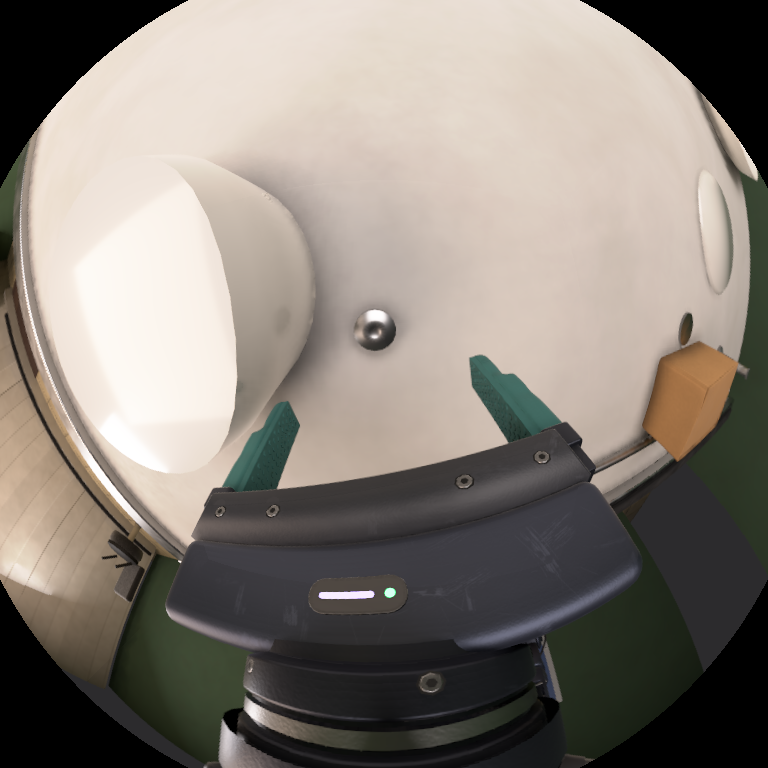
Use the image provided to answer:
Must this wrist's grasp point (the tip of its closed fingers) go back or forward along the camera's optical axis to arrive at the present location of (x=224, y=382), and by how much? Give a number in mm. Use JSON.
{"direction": "back", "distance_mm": 32}

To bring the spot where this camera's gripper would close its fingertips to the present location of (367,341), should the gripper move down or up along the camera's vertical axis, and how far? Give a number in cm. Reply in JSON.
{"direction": "up", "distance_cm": 4.6}

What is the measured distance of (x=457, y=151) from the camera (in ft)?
0.563

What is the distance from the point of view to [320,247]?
0.215 meters

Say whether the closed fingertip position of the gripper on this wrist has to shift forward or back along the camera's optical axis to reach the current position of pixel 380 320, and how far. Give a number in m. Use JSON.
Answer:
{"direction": "forward", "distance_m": 0.079}

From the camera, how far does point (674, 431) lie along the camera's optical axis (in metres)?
0.245

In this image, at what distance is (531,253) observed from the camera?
0.714 ft

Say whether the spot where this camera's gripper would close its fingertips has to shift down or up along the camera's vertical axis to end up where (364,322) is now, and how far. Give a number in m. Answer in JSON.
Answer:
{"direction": "up", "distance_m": 0.062}

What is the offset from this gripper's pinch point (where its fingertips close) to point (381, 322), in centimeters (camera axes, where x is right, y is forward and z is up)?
(0.1, 8.0, 6.2)

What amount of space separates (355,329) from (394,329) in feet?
0.120

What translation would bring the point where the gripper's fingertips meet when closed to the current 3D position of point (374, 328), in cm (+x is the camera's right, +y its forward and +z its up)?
(-0.6, 8.4, 5.7)

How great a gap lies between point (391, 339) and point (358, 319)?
0.036 m

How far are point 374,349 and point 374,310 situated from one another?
0.038m

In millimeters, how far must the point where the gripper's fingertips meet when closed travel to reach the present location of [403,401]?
142

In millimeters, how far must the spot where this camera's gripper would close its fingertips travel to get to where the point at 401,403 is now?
142

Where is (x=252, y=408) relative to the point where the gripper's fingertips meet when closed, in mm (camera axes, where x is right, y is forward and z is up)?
(-83, 2, -10)

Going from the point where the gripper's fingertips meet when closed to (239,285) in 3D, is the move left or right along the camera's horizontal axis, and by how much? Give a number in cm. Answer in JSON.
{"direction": "left", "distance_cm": 6.8}

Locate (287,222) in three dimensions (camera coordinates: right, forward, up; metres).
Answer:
(-0.078, 0.171, 0.130)

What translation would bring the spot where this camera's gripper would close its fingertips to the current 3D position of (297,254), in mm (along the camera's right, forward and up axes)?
(-65, 25, 107)

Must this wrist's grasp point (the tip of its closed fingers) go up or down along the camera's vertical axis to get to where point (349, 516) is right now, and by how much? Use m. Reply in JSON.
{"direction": "down", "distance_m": 0.025}
